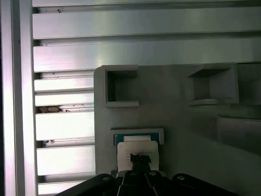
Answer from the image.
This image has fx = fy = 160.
At what distance from the camera does the cpu at column 136, row 147 appear?
A: 32.5 centimetres
B: 16.8 centimetres
C: 8.7 centimetres
D: 4.5 centimetres
Answer: B
8 centimetres: is the point at column 155, row 113 farther than that from the camera?
A: Yes
B: No
Answer: A
How much distance separates the camera from the slatted aluminium tabletop at column 65, row 126?
A: 18.7 centimetres
B: 33.5 centimetres
Answer: A
Where along the depth axis is the point at column 177, row 159, counting from the camera?
A: 11.6 centimetres
B: 29.1 centimetres
C: 18.4 centimetres
Answer: C
